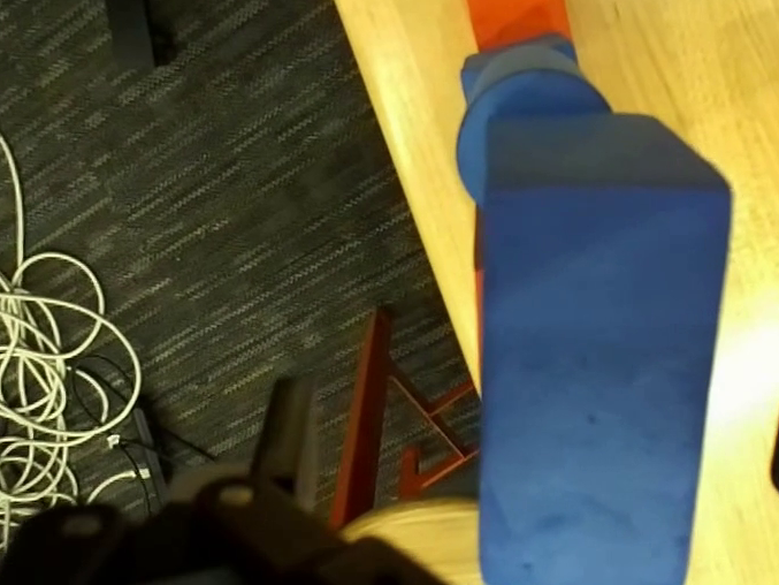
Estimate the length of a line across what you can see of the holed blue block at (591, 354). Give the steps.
Physical size ≈ 3.6 cm
Edge pixels: (483, 352), (712, 357)
Apparent size = √((712 − 483)² + (357 − 352)²) = 229 px
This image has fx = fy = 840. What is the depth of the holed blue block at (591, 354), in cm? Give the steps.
Depth = focal length × physical size ÷ apparent size = 840 × 3.6 ÷ 229 = 13.2 cm
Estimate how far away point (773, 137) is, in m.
0.38
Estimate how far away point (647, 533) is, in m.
0.15
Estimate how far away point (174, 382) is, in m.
1.57
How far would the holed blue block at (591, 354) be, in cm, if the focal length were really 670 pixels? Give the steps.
Depth = focal length × physical size ÷ apparent size = 670 × 3.6 ÷ 229 = 10.5 cm
